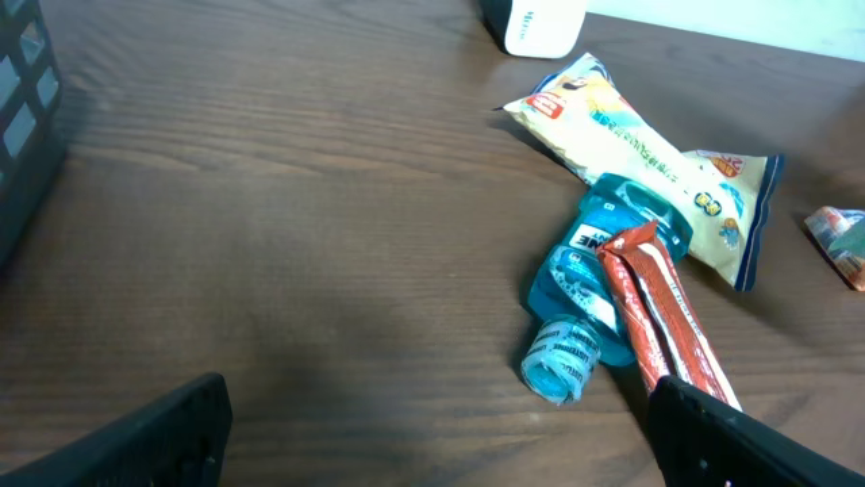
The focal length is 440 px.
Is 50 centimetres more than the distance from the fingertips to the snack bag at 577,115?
yes
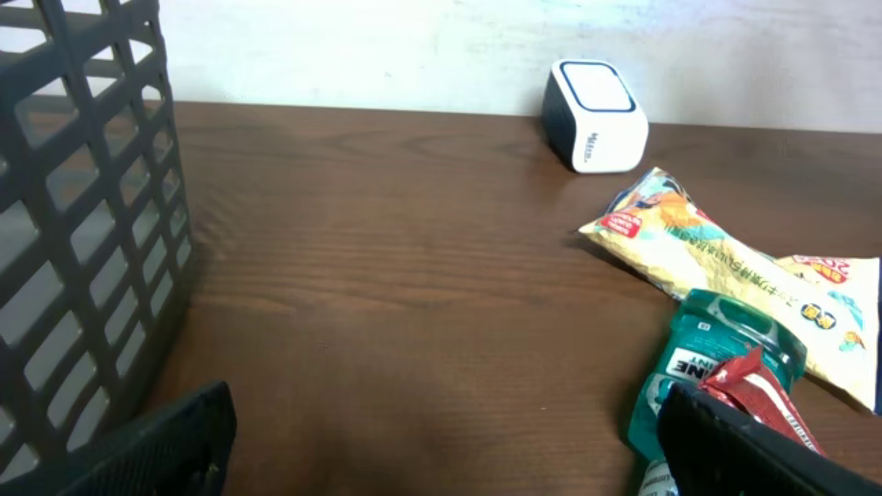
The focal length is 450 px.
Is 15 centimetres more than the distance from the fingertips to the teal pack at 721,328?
no
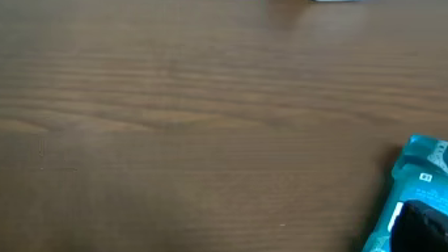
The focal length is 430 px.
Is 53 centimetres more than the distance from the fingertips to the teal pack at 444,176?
yes
